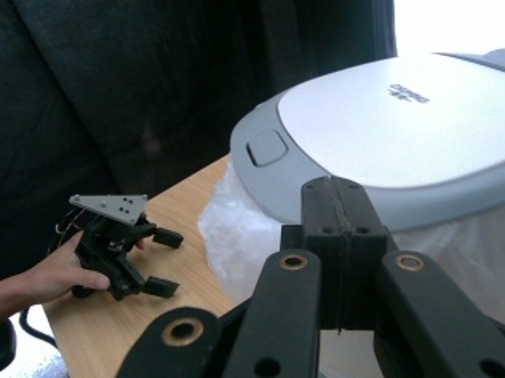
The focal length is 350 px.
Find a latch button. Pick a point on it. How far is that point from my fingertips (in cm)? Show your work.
Where the fingertips would meet: pixel (327, 212), depth ≈ 11.2 cm
Latch button: pixel (266, 145), depth ≈ 20.8 cm
Forward = object depth - fingertip depth = 20.8 - 11.2 = 9.6 cm
Right of the fingertips ≈ -2.9 cm
Down from the fingertips ≈ -3.3 cm
Total distance = sqrt(forward^2 + right^2 + down^2) = sqrt(9.6^2 + (-2.9)^2 + (-3.3)^2) = 10.6 cm
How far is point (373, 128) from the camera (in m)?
0.19
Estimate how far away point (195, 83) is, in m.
1.39
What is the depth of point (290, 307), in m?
0.06
